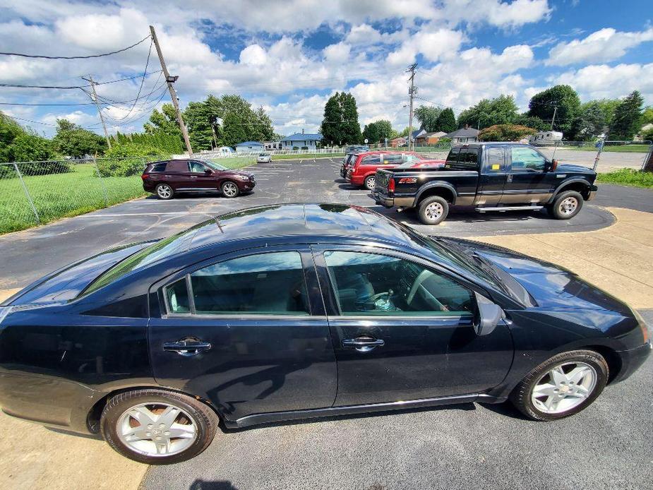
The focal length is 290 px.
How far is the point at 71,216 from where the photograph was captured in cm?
911

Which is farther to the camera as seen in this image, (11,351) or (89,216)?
(89,216)

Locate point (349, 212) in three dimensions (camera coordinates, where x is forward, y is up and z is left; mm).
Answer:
(2486, 285, -196)

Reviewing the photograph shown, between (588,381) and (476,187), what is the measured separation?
227 inches

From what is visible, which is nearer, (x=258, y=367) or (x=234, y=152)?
(x=258, y=367)

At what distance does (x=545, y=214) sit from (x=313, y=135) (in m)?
75.0

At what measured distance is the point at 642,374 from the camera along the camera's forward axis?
8.04 ft

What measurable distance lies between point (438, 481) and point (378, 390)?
601 millimetres

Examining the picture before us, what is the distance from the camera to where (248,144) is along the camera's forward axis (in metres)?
69.8

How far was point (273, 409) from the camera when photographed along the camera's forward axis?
1.84m

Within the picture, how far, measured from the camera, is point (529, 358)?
1.87m

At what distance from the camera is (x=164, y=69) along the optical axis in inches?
666

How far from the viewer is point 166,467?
1.86 meters

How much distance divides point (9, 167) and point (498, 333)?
1222 centimetres

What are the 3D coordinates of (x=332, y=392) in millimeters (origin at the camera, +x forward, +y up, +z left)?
(1830, -946, -41)

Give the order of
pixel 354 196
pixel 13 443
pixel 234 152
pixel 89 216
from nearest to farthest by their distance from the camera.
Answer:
pixel 13 443 → pixel 89 216 → pixel 354 196 → pixel 234 152

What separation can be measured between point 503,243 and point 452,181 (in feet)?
6.56

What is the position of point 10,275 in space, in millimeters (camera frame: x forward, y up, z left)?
(4914, -515, 5419)

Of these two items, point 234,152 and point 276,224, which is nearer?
point 276,224

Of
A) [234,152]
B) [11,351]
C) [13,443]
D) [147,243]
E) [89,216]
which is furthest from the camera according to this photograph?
[234,152]

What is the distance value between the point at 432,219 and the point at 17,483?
740 cm

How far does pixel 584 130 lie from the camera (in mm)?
74562

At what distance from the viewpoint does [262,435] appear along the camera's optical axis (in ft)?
6.64
